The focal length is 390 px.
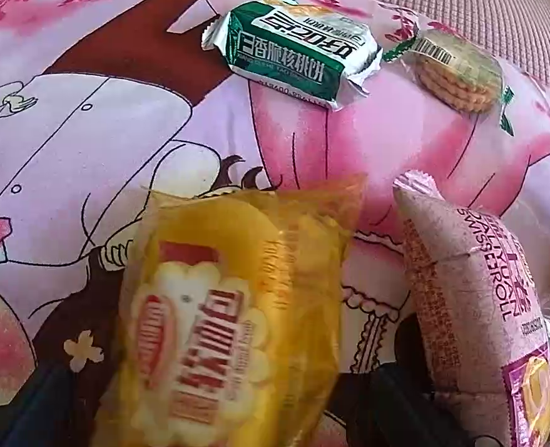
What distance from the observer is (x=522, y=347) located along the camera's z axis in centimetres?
8.5

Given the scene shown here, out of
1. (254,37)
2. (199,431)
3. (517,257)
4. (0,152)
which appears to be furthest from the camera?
(254,37)

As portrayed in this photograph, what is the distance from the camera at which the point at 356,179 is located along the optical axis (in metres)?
0.15

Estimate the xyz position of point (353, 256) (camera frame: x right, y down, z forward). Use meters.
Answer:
(0.028, 0.011, 0.133)

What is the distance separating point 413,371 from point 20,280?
133 mm

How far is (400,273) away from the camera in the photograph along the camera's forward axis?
0.435 ft

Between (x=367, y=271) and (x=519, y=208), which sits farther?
(x=519, y=208)

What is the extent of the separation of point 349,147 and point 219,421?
0.385 feet

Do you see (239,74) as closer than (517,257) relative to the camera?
No

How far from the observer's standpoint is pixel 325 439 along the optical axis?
101 mm

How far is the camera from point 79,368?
0.327ft

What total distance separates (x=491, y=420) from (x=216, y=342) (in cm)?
7.4

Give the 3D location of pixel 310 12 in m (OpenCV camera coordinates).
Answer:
(0.020, -0.100, 0.163)

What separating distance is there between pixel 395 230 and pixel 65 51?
173 millimetres

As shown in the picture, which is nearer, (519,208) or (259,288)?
(259,288)

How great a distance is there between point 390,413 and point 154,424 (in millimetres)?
63

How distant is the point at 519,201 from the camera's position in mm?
162

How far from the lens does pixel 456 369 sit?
9.0 cm

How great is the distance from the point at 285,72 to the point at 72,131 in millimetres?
89

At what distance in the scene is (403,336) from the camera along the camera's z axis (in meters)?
0.12

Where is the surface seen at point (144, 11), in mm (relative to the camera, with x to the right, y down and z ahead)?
(-68, -122, 184)

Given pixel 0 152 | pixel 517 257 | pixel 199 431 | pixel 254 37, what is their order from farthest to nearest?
pixel 254 37 > pixel 0 152 > pixel 517 257 > pixel 199 431

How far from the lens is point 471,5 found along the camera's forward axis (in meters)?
0.29
